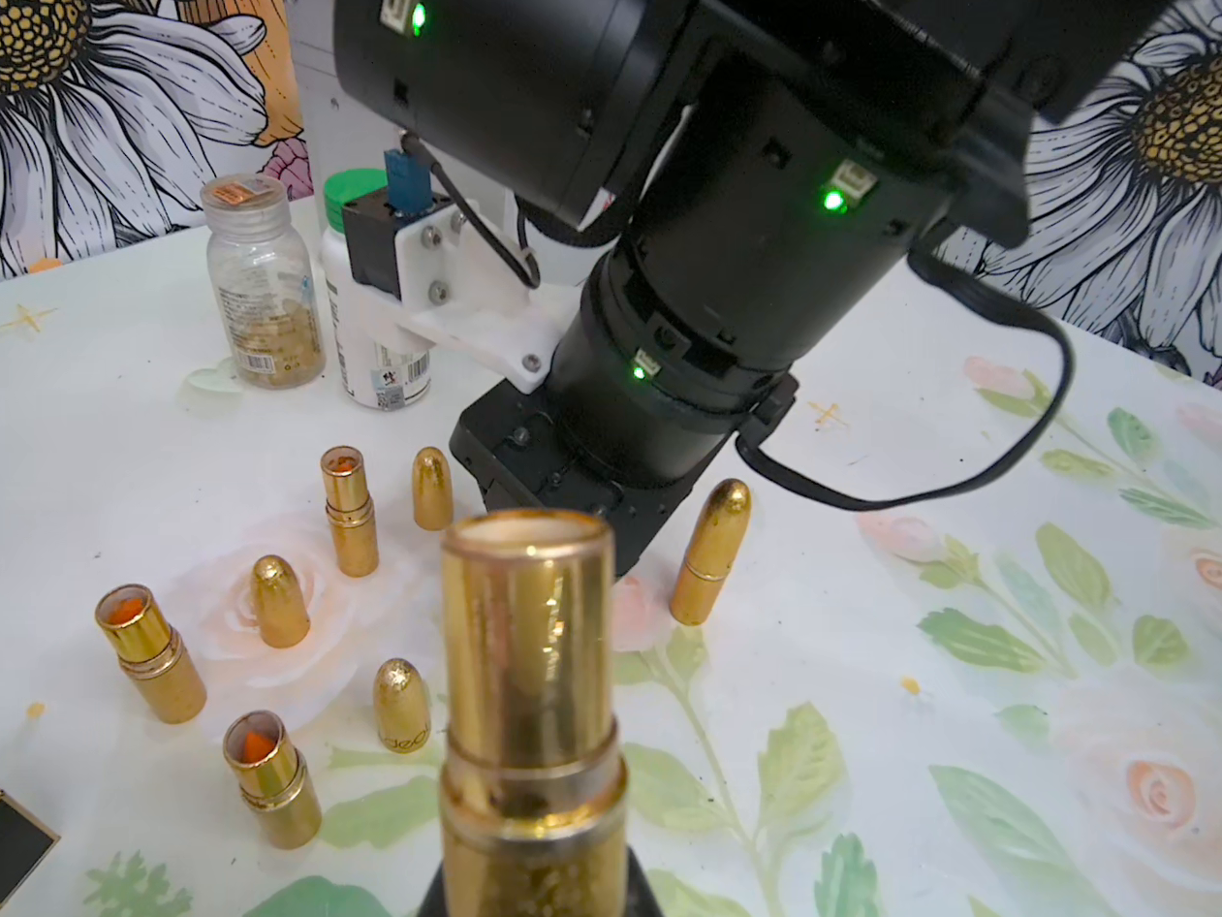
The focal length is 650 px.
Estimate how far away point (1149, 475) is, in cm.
39.2
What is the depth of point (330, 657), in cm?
27.1
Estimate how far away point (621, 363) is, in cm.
17.1
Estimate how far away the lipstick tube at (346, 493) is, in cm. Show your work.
Physical size ~ 5.8 cm
Edge pixels: (339, 446), (360, 576)
Apparent size = sqrt((360 - 339)**2 + (576 - 446)**2) = 132 px
Distance from the camera = focal length * physical size / apparent size = 650 * 5.8 / 132 = 28.6 cm
